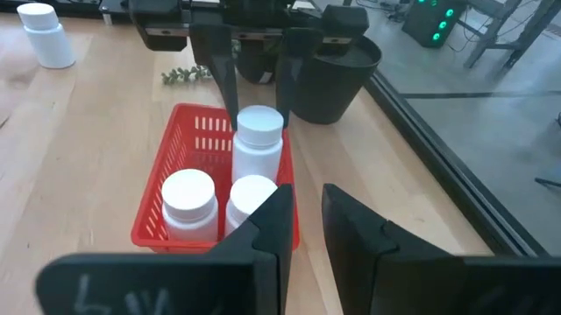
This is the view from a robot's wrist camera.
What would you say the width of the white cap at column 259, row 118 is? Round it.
around 3 centimetres
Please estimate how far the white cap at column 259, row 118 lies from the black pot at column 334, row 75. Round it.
around 15 centimetres
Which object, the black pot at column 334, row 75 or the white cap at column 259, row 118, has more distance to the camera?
the black pot
